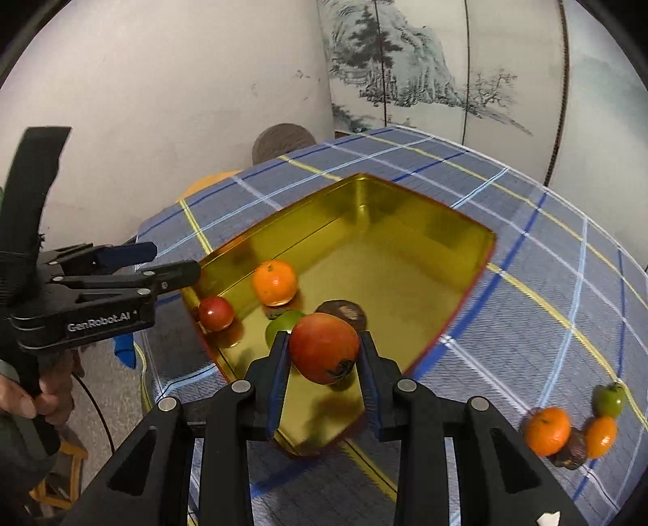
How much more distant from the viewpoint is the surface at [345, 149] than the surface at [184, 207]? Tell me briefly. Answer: Approximately 86 mm.
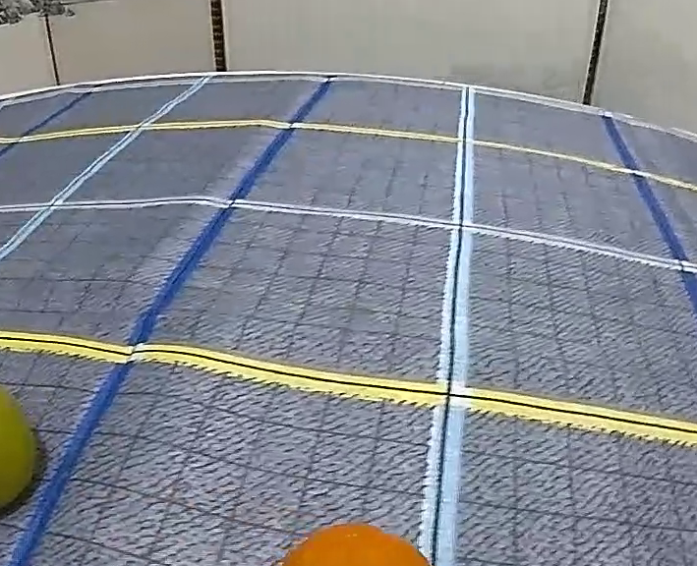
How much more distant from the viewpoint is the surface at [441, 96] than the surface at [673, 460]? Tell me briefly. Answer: Approximately 272 mm.
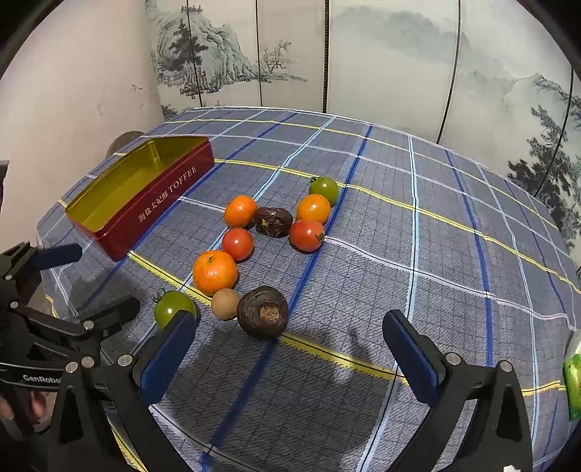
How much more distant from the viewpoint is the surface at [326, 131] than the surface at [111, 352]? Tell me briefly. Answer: Approximately 303 mm.
